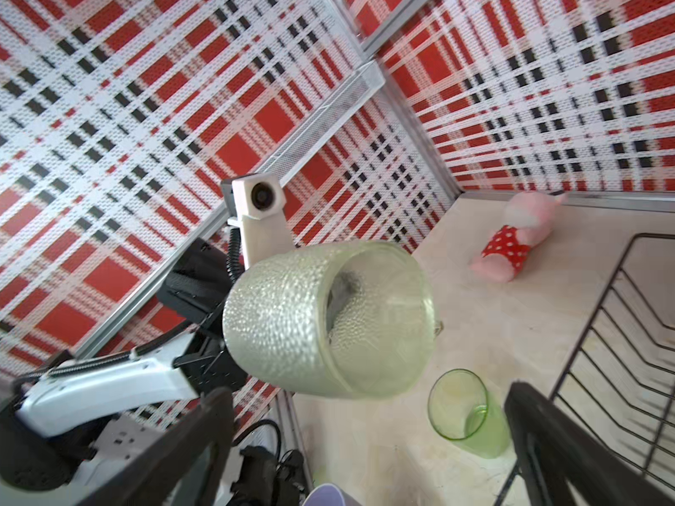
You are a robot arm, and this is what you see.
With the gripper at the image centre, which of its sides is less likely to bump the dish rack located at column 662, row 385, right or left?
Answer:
Left.
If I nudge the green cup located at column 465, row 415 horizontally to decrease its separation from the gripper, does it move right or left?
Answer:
Left.
